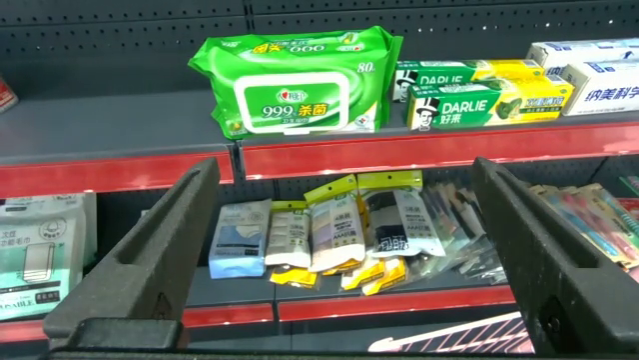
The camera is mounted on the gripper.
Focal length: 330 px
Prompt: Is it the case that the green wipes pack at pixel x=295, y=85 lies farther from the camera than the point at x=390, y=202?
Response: no

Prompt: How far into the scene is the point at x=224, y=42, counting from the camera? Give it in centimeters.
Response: The camera is 35.1 centimeters from the point at x=224, y=42.

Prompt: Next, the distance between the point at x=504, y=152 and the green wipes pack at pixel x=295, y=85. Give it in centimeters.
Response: roughly 28.0 centimeters

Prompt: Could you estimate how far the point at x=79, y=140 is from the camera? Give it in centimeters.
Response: I'd estimate 39.7 centimeters.

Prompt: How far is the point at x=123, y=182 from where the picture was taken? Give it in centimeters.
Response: Estimated at 38.7 centimeters.

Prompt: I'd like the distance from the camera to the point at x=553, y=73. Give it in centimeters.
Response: Roughly 45.0 centimeters from the viewpoint.

